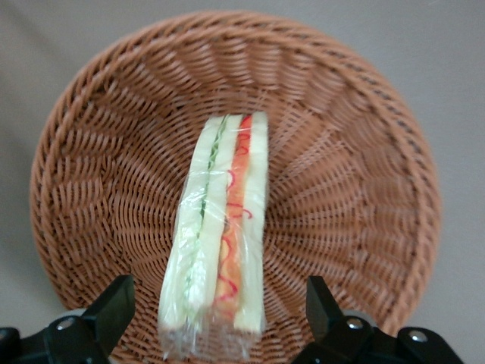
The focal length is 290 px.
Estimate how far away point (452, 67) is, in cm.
21.7
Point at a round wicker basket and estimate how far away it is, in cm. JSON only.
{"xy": [364, 197], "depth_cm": 23.7}
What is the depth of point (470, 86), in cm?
21.9
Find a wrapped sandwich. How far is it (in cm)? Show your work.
Position in the image: (220, 235)
Edge pixels: (173, 235), (262, 236)
Size in the image = √((262 − 173)² + (236 − 235)²) = 89 px
True size ≈ 4.9 cm
Depth = focal length × true size / size in the image = 290 × 4.9 / 89 = 16.0 cm
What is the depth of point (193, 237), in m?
0.159
